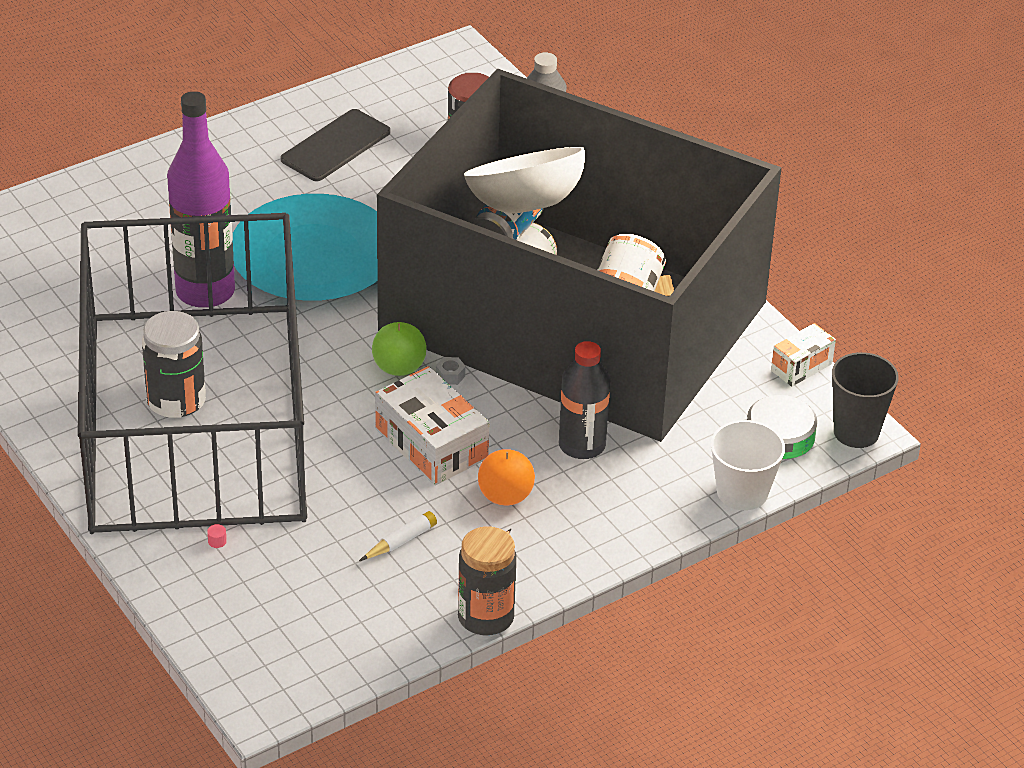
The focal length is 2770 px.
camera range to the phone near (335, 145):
376 cm
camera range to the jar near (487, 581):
305 cm
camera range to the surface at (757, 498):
326 cm
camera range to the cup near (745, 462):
331 cm
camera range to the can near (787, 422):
334 cm
